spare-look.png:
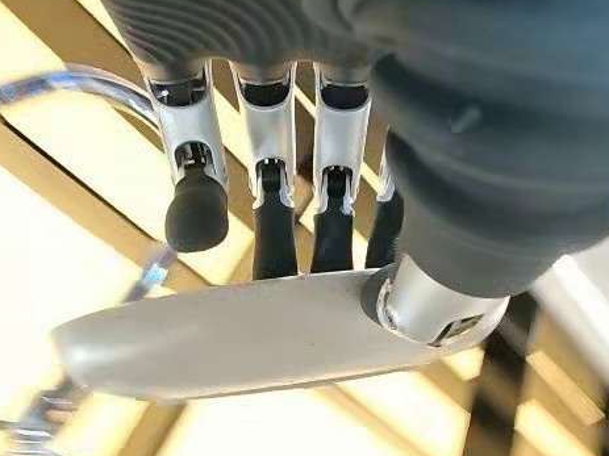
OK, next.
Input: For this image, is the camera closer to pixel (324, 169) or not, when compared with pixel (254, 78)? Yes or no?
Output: No
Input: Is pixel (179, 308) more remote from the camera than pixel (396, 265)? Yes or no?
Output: Yes
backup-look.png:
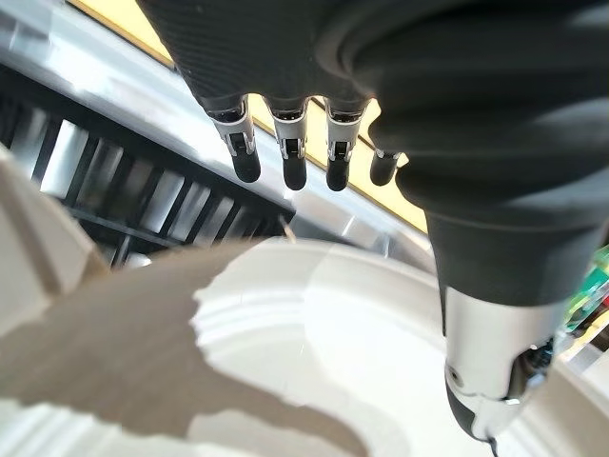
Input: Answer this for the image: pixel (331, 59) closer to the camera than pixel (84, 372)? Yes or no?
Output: Yes
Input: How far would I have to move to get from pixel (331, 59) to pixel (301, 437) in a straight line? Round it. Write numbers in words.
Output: Thirteen centimetres
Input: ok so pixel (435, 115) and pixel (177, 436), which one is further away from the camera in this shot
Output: Pixel (177, 436)
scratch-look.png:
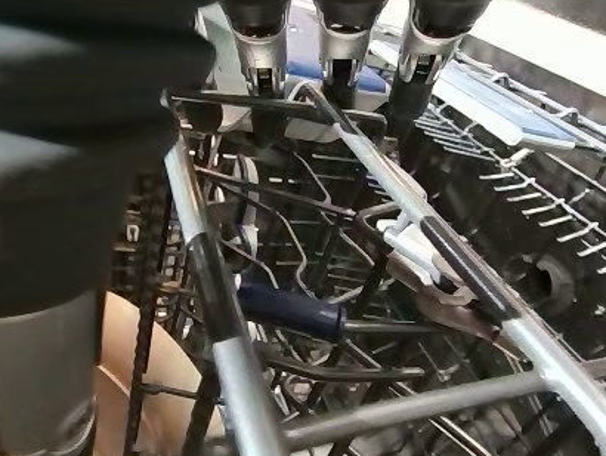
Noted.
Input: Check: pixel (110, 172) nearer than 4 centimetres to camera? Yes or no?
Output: No
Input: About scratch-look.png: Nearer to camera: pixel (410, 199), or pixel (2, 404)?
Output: Pixel (2, 404)
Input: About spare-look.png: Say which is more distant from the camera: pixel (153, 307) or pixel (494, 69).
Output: Pixel (153, 307)
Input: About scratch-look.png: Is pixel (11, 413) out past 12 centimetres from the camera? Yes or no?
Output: No
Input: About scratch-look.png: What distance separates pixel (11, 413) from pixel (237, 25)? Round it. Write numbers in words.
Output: Ten centimetres
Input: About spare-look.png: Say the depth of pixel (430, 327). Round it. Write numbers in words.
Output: Ten centimetres
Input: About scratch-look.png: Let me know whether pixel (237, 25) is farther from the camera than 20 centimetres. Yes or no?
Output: No
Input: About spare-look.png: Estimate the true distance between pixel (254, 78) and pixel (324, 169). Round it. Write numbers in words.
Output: Four centimetres
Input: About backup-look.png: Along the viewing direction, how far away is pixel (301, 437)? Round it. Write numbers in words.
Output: Twelve centimetres
